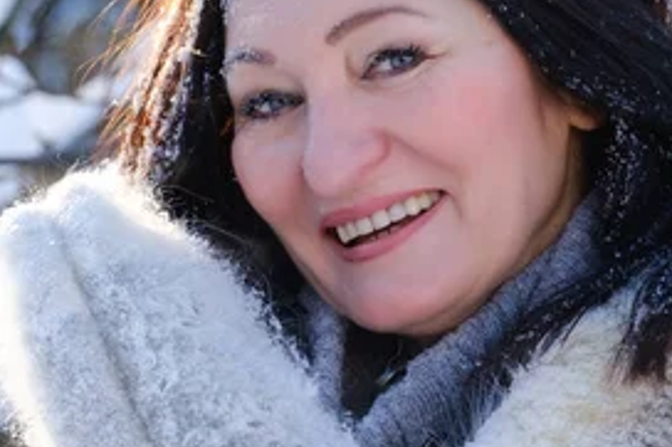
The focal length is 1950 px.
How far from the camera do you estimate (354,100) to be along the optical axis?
75.2 inches

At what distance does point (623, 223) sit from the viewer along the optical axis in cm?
193

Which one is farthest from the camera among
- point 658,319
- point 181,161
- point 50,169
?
point 50,169

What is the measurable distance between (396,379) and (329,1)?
1.37 ft

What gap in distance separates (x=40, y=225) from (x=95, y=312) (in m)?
0.13

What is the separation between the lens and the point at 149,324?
5.95 ft

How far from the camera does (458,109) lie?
6.25ft

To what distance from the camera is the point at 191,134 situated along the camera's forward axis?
219 centimetres

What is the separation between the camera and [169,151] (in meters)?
2.21

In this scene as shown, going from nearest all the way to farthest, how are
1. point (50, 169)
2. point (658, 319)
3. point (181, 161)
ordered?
point (658, 319)
point (181, 161)
point (50, 169)

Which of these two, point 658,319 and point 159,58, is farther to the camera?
point 159,58

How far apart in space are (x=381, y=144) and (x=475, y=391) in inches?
10.1

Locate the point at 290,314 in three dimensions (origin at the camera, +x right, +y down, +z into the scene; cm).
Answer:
(-5, 10, 221)

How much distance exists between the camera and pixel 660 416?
1.66 meters

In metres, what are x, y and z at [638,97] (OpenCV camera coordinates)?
(0.30, -0.13, 1.96)

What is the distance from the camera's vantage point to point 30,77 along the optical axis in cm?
354

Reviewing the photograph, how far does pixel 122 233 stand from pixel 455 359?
36 centimetres

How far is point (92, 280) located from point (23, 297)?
8 cm

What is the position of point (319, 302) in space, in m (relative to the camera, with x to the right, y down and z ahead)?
(-0.02, 0.09, 2.20)

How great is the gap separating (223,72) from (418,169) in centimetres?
29

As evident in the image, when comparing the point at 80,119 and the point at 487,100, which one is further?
the point at 80,119

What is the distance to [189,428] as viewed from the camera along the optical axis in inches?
68.5
